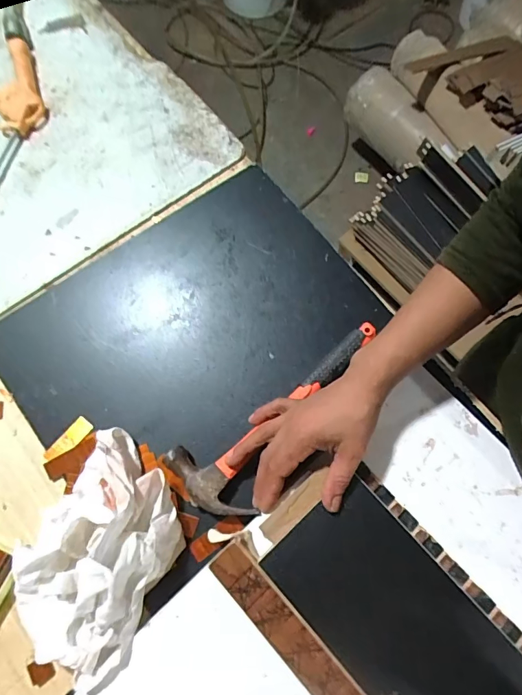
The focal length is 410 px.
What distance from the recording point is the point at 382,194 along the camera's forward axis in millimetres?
1100

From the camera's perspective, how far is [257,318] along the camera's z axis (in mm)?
474

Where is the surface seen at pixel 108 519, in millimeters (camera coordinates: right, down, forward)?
(-122, 141, 350)

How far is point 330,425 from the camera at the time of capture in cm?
34.8

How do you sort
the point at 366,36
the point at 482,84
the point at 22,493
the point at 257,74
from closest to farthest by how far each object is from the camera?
the point at 22,493
the point at 482,84
the point at 257,74
the point at 366,36

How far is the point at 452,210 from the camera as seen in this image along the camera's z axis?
109.0 centimetres

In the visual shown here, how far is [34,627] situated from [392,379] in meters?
0.372

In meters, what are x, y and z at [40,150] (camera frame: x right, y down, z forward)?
(-0.261, -0.236, 0.536)

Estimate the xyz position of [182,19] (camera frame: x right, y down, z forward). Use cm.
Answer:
(-24.8, -107.5, 142.1)

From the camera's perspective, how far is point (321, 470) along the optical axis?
0.373 meters

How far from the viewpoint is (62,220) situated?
50.7 cm

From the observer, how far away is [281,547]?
1.169ft

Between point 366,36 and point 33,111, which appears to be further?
point 366,36

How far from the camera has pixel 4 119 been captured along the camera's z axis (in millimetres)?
534

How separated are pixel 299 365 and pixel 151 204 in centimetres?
26.1

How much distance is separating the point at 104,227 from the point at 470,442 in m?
0.467

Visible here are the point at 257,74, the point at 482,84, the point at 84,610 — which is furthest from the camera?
the point at 257,74

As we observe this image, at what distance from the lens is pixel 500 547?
1.211ft

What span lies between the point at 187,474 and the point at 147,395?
9.7cm

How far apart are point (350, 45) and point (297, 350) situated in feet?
5.786

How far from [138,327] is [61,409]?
11.3 cm

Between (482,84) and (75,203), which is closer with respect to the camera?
(75,203)

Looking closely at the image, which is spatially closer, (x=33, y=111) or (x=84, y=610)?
(x=84, y=610)
